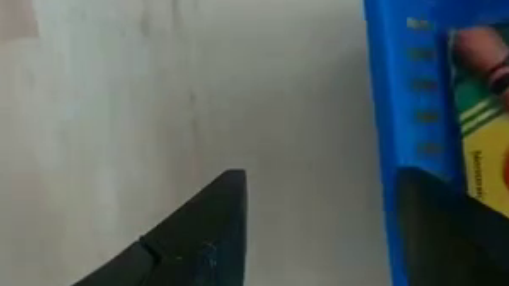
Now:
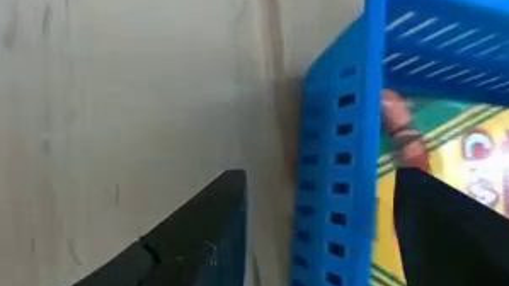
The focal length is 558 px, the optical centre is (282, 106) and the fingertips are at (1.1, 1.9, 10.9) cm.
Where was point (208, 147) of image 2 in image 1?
[347, 106]
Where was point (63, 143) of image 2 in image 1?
[209, 119]
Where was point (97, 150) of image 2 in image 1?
[241, 123]
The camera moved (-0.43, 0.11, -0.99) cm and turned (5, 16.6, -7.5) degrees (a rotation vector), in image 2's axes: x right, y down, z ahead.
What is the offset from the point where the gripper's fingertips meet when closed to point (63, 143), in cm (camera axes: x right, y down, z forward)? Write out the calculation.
Match in image 1: (209, 119)
Lens distortion: small
With the camera's turn undone = (209, 119) rotated by (-5, -16.6, 7.5) degrees = (28, 150)
Parallax in x = 28 − 63 = -35 px
Pixels from centre = 28 − 282 = -254 px
Depth = (focal length × move right − pixels from centre × move ahead) / parallax = (558 × (-0.43) − (-254) × (-0.99)) / (-35) = (-239.94 − 251.46) / (-35) = -491.4 / (-35) = 14.0 cm
Right of the camera = (x − centre x) × depth / focal length = (63 − 282) × 14.0 / 558 = -5.5 cm
Down from the camera = (y − centre y) × depth / focal length = (143 − 106) × 14.0 / 558 = 0.9 cm
Offset = (right, down, depth) − fingertips = (-5.5, 0.9, 14.0) − (1.1, 1.9, 10.9) = (-6.6, -1.0, 3.1) cm
Would closing now pinch that exact spot? no
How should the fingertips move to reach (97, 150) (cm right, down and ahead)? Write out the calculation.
Match in image 1: (241, 123)
Lens distortion: small
With the camera's turn undone = (241, 123) rotated by (-5, -16.6, 7.5) degrees = (64, 158)
Parallax in x = 64 − 97 = -33 px
Pixels from centre = 64 − 282 = -218 px
Depth = (focal length × move right − pixels from centre × move ahead) / parallax = (558 × (-0.43) − (-218) × (-0.99)) / (-33) = (-239.94 − 215.82) / (-33) = -455.76 / (-33) = 13.8 cm
Right of the camera = (x − centre x) × depth / focal length = (97 − 282) × 13.8 / 558 = -4.6 cm
Down from the camera = (y − centre y) × depth / focal length = (150 − 106) × 13.8 / 558 = 1.1 cm
Offset = (right, down, depth) − fingertips = (-4.6, 1.1, 13.8) − (1.1, 1.9, 10.9) = (-5.7, -0.8, 2.9) cm
Would closing now pinch that exact spot? no
